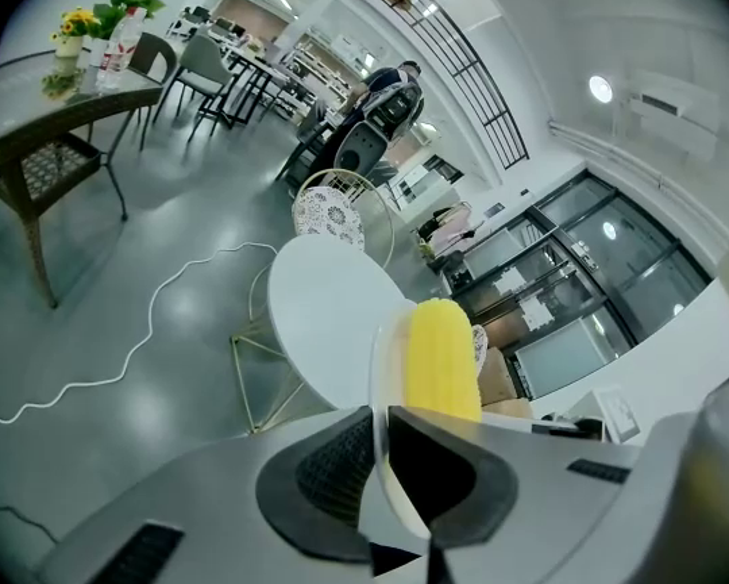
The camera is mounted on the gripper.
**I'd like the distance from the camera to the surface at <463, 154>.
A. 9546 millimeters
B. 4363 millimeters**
B.

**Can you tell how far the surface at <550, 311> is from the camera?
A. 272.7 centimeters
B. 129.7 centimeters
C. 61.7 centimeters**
A.

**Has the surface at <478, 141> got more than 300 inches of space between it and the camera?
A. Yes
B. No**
B.

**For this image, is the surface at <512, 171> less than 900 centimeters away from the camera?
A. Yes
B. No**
A.

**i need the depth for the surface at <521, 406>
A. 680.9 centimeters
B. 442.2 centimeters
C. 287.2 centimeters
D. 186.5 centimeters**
D.

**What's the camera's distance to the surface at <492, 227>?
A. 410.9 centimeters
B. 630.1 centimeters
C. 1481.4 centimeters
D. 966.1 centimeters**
A.

